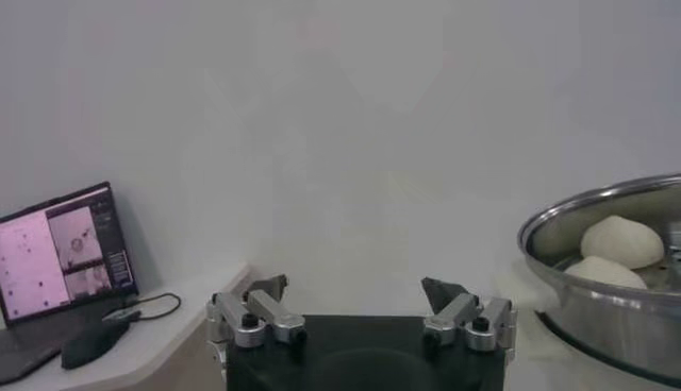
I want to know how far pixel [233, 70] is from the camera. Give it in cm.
About 70.1 centimetres.
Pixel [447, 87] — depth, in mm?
About 652 millimetres.
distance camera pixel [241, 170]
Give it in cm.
About 73.2 centimetres.
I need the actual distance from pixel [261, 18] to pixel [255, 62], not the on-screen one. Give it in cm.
About 8.2 centimetres.
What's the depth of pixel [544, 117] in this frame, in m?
About 0.635 metres.
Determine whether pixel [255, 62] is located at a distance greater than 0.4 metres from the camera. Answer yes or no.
Yes.
